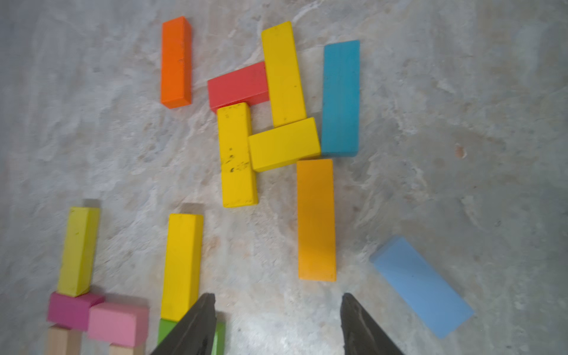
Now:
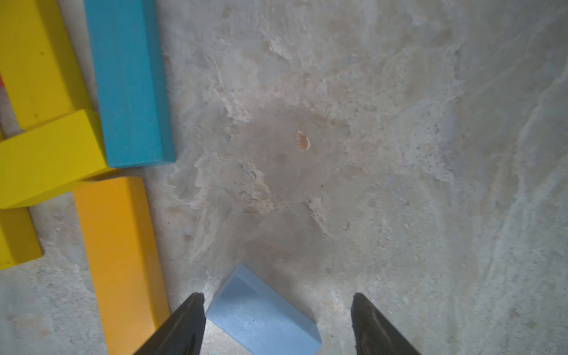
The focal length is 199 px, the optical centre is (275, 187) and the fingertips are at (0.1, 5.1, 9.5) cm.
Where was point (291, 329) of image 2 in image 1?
[448, 295]
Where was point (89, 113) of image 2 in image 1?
[315, 119]
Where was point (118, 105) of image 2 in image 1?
[333, 116]
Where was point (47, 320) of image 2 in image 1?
[250, 247]
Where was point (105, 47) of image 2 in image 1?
[332, 83]
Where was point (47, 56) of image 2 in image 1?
[297, 88]
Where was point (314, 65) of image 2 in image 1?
[474, 97]
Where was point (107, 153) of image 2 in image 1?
[322, 143]
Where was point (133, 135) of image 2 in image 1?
[340, 134]
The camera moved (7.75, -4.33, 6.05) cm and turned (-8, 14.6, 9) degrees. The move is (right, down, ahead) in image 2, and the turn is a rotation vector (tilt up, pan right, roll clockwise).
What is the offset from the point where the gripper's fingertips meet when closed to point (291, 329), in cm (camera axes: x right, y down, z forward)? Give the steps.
In image 1: (448, 295)
Lens distortion: small
With the camera's turn undone = (448, 295) rotated by (8, -14.6, -9) degrees = (377, 229)
Parallax in y = 229 - 329 = -100 px
Pixels from centre = 229 - 187 = 42 px
Depth = (focal length * move down - pixels from centre * move ahead) / parallax = (199 * (-4.33) - 42 * 6.05) / (-100) = (-861.67 - 254.1) / (-100) = -1115.77 / (-100) = 11.2 cm
Right of the camera: about 0.9 cm
Down from the camera: about 7.4 cm
From the fingertips = (right, down, depth) - fingertips = (0.9, 7.4, 11.2) - (0.1, 5.1, 9.5) = (0.8, 2.3, 1.7) cm
Between the fingers? no
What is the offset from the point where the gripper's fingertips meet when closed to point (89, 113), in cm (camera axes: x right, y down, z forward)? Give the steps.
In image 1: (315, 119)
Lens distortion: small
With the camera's turn undone = (315, 119) rotated by (8, -14.6, -9) degrees = (251, 85)
Parallax in x = 251 - 89 = 162 px
Pixels from centre = 251 - 275 = -24 px
Depth = (focal length * move right - pixels from centre * move ahead) / parallax = (199 * 7.75 - (-24) * 6.05) / 162 = (1542.25 - (-145.2)) / 162 = 1687.45 / 162 = 10.4 cm
Right of the camera: about -9.7 cm
Down from the camera: about -3.6 cm
From the fingertips = (right, down, depth) - fingertips = (-9.7, -3.6, 10.4) - (0.1, 5.1, 9.5) = (-9.8, -8.7, 0.9) cm
Between the fingers? no
